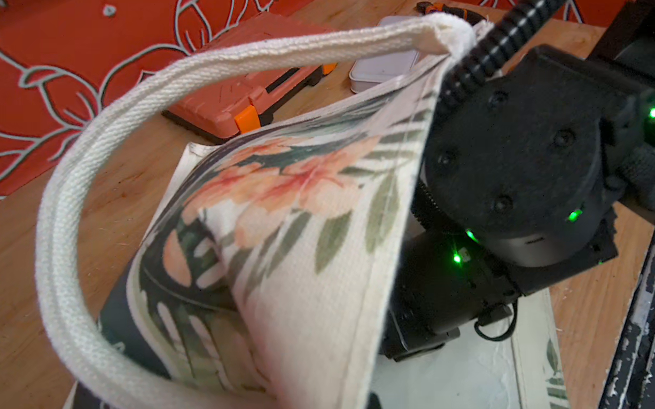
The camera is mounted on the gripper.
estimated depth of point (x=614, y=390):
272 millimetres.
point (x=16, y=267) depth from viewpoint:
439 millimetres.
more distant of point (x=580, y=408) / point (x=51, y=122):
Point (x=51, y=122).
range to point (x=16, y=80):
516 millimetres.
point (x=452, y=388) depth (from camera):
279 millimetres.
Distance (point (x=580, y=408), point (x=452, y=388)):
95 millimetres.
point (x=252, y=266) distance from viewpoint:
87 millimetres.
